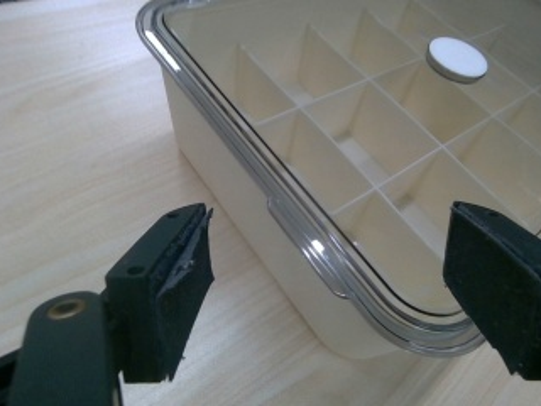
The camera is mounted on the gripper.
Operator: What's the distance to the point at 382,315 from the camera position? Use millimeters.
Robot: It's roughly 112 mm from the lens.
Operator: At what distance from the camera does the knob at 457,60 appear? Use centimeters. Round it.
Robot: I'd say 20 cm.
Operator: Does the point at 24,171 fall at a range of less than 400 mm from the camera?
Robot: Yes.
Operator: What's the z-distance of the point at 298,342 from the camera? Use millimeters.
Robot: Maybe 185 mm.
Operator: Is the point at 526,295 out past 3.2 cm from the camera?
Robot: Yes.
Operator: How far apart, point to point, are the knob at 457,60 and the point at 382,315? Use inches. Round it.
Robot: Around 6 in, point to point.
